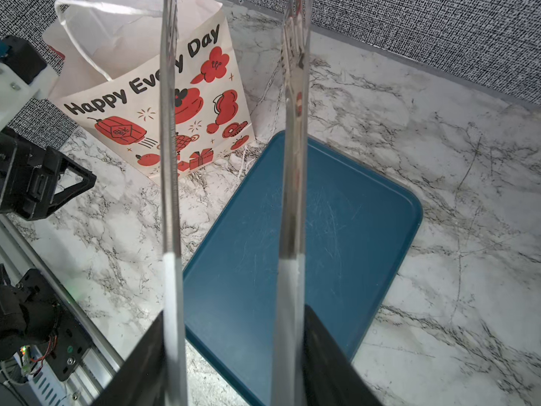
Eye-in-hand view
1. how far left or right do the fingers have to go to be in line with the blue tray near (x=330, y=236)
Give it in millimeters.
right: 155 mm
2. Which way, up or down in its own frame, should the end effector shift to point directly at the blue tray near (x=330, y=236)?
down
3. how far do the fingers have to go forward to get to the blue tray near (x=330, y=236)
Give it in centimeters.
26.5 cm
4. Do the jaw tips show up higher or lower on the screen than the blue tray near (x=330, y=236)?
lower
